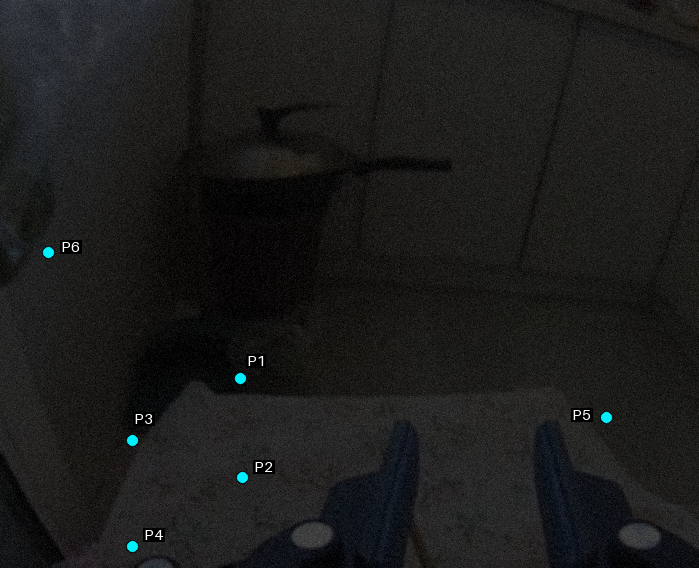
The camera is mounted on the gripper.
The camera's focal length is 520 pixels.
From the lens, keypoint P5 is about 37 inches away.
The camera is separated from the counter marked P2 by 18 inches.
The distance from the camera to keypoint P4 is 16 inches.
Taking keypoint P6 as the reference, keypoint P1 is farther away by 10 inches.
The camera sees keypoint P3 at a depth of 33 inches.
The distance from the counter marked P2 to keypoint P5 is 31 inches.
